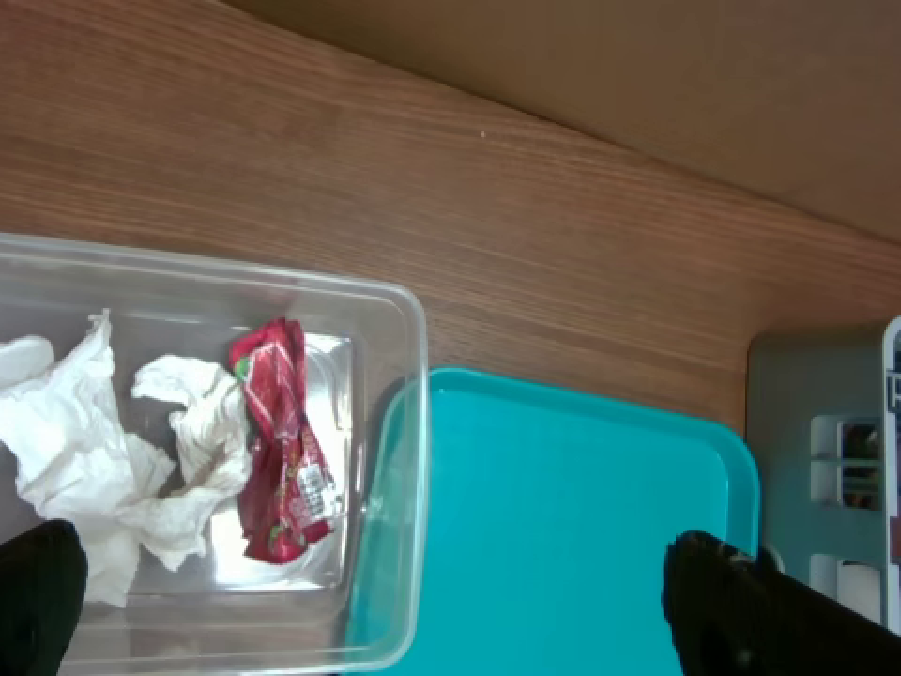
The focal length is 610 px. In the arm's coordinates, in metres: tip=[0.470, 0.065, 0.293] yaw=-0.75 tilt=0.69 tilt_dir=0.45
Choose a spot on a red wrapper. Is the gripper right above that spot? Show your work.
Red wrapper: pixel (286, 500)
Spot straight below the gripper: (244, 477)
Gap right in the image ≈ 0.024 m
Gap up in the image ≈ -0.014 m
Image right, in the arm's axes = (cos(yaw), sin(yaw)) = (cos(-0.75), sin(-0.75)) = (0.732, -0.682)
Image up, in the arm's axes = (-sin(yaw), cos(yaw)) = (0.682, 0.732)
Move = gap right * image right + gap up * image up = 0.024 * (0.732, -0.682) + (-0.014) * (0.682, 0.732) = (0.008, -0.027) m
New position = tip + move = (0.470, 0.065) + (0.008, -0.027) = (0.478, 0.038) m
Distance to move = sqrt(0.008^2 + (-0.027)^2) = 0.028 m
Lined up (within 0.02 m)? 0.028 >= 0.02, so no
